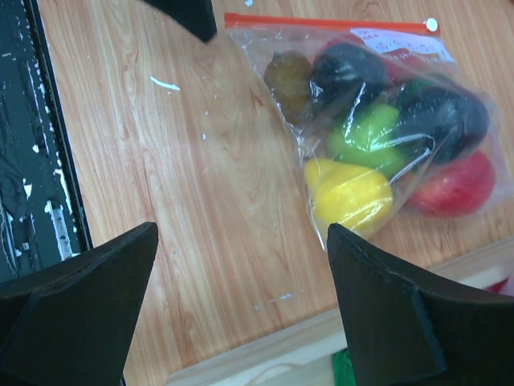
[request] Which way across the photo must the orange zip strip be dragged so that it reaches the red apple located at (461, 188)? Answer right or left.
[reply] right
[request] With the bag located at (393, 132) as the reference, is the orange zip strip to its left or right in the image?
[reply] left
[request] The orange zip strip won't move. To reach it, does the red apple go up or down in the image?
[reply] up
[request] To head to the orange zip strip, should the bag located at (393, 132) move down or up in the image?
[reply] up
